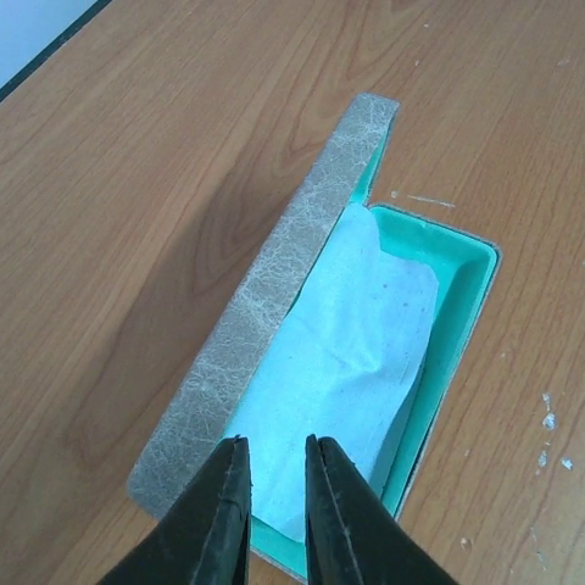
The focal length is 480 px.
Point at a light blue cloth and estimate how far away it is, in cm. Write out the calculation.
Pixel: (335, 377)
Edges: (267, 522), (409, 261)
Size in pixels = √((409 − 267)² + (522 − 261)²) = 297 px
True size ≈ 13.3 cm
Distance = focal length × true size ÷ size in pixels = 480 × 13.3 ÷ 297 = 21.5 cm
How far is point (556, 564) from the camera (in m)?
0.175
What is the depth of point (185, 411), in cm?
12.9
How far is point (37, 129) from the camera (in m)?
0.298
